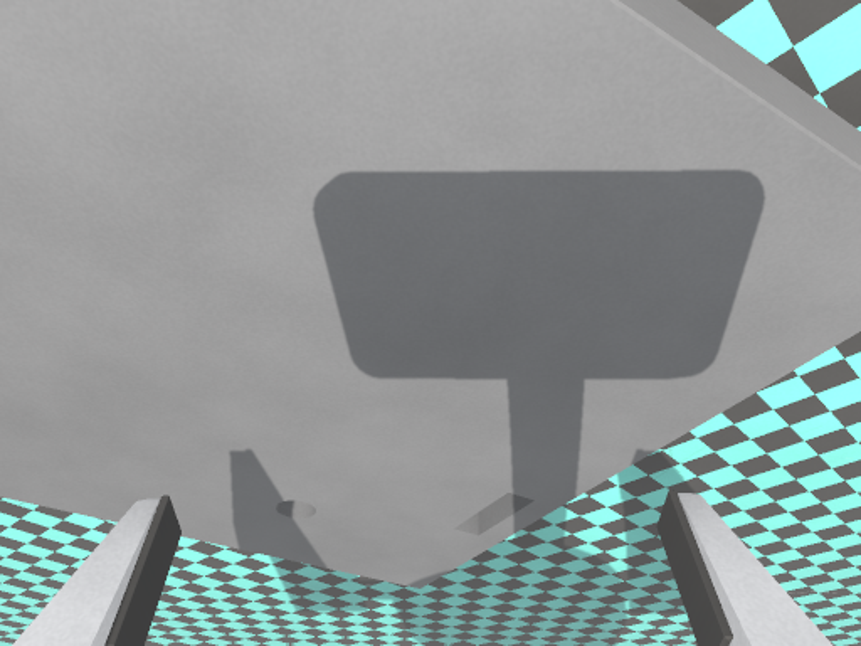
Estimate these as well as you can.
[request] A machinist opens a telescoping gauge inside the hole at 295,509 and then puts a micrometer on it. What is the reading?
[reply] 1.2 cm.
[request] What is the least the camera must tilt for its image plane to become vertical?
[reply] 40 deg.
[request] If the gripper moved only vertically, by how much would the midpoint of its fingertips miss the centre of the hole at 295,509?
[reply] 7.7 cm.
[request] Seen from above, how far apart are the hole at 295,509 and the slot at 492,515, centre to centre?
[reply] 5.9 cm.
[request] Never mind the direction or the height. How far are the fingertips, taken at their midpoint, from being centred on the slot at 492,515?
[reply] 7.1 cm.
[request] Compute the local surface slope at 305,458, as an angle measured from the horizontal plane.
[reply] 0 deg.
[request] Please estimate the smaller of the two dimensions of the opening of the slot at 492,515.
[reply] 0.9 cm.
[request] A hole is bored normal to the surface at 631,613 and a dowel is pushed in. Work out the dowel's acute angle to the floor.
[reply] 90 deg.
